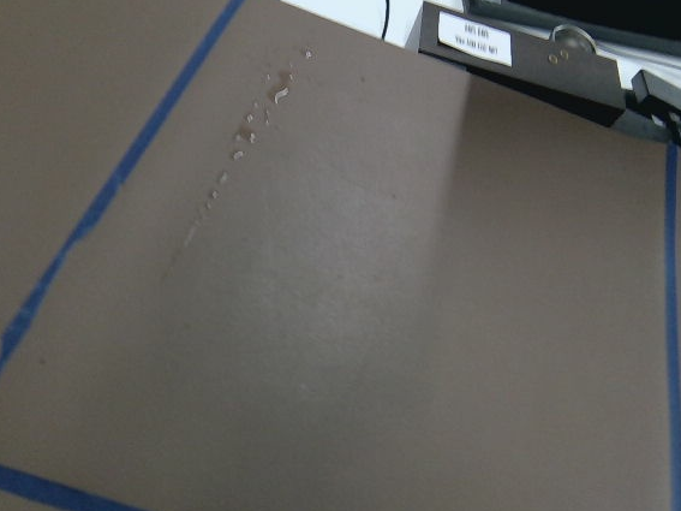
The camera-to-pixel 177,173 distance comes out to thirty-seven centimetres.
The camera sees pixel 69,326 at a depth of thirty-one centimetres.
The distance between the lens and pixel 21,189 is thirty-four centimetres.
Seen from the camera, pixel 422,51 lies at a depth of fifty-three centimetres.
